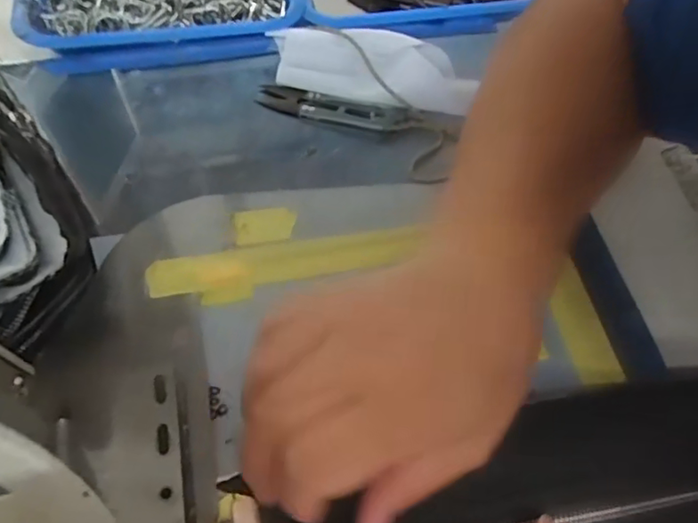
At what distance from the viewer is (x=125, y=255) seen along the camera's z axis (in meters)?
0.336

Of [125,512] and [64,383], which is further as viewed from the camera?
[64,383]

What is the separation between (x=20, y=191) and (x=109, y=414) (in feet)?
0.407

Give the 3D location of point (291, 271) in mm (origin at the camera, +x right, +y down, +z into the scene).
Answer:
(-35, 6, 335)

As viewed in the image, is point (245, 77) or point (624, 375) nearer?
point (624, 375)

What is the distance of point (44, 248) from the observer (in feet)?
0.929

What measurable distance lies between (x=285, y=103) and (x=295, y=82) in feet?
0.061

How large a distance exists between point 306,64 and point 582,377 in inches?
11.24

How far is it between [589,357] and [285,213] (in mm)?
201

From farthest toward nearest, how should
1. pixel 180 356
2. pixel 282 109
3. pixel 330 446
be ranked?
pixel 282 109 → pixel 180 356 → pixel 330 446

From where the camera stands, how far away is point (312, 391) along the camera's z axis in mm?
202

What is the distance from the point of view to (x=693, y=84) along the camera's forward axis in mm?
296

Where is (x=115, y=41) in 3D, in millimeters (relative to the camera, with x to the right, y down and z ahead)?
(-175, -165, 414)

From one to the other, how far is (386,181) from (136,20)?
9.68 inches

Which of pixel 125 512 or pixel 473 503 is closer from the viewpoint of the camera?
pixel 125 512

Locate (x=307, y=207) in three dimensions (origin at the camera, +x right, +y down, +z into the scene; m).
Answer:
(-0.027, -0.035, 0.358)

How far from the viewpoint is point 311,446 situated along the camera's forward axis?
194 millimetres

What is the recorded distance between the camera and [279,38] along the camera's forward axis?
0.432 m

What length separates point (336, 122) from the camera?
393mm

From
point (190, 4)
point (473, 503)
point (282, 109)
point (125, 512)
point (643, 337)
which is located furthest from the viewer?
point (190, 4)

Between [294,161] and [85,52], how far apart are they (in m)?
0.194

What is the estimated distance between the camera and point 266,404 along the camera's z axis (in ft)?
0.677

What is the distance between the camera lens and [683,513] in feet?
0.902
